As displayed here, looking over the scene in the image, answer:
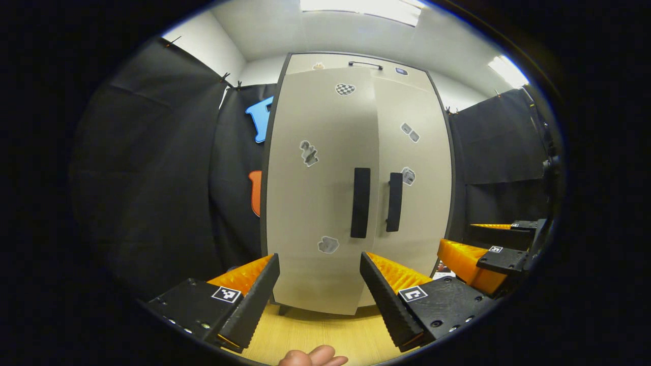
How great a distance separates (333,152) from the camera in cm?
30.3

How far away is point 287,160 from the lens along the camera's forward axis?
1.076ft

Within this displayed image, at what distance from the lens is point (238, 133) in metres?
0.81

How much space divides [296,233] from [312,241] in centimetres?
3.9

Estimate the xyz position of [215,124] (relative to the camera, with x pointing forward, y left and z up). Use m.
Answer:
(0.722, 0.628, 0.397)

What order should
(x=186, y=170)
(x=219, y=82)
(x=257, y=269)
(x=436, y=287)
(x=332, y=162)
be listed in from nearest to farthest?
(x=436, y=287) → (x=257, y=269) → (x=332, y=162) → (x=186, y=170) → (x=219, y=82)

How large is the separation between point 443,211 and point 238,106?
118.4 cm

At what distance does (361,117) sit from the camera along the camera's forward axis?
0.950ft

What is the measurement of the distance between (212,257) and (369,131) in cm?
94.6

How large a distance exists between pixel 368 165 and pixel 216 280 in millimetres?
286

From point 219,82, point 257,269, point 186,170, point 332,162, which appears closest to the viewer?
point 257,269

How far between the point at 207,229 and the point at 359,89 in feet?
2.97

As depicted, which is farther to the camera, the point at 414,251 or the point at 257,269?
the point at 414,251

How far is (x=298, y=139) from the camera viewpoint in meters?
0.32

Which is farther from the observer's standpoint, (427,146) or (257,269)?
(427,146)

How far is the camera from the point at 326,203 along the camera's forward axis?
0.995 feet

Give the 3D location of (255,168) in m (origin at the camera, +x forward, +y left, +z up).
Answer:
(0.825, 0.377, 0.101)

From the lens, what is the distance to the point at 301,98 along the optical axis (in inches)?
12.84

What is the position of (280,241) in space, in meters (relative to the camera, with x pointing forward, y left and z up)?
(0.324, 0.094, -0.139)

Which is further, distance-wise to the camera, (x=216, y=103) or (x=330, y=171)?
(x=216, y=103)

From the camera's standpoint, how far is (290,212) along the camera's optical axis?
32.2 cm

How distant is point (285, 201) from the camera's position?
0.33 metres

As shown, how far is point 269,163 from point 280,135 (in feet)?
0.24
